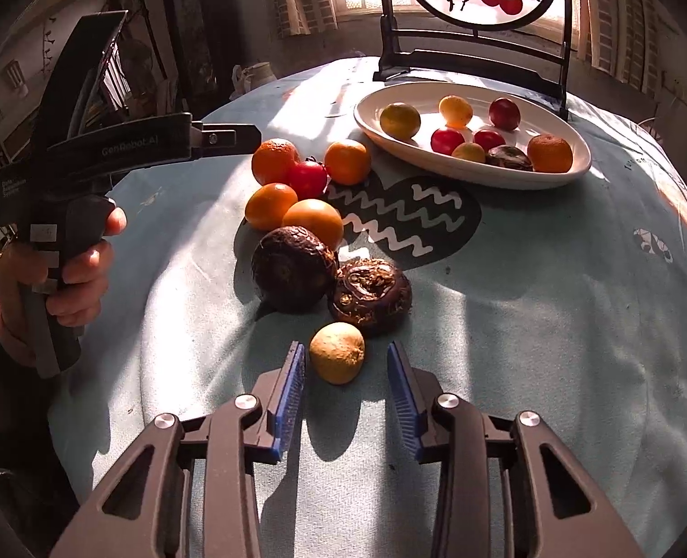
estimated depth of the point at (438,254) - 17 cm.
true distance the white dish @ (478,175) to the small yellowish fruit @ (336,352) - 15 cm.
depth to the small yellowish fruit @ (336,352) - 12 cm.
